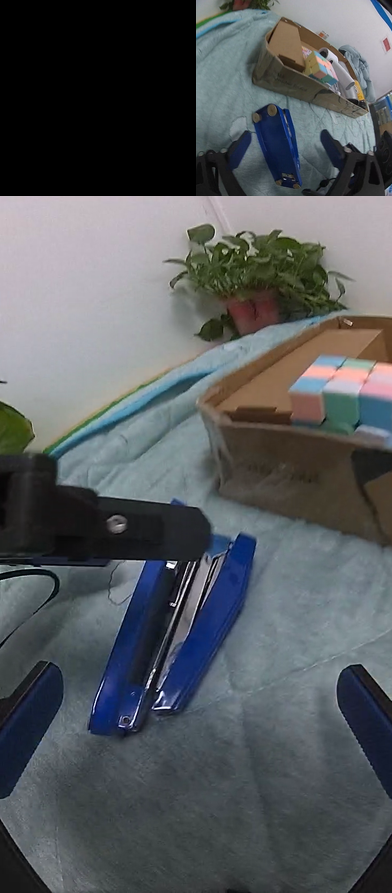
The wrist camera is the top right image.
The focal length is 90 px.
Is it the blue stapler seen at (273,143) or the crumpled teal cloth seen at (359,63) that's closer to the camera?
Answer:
The blue stapler
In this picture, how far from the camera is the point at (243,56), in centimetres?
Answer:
About 17.0 cm
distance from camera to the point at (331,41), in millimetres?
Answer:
About 844 mm
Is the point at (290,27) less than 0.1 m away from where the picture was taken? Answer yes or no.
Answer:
No
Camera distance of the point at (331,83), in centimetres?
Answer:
About 17.9 cm
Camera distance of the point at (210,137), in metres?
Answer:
About 0.077 m
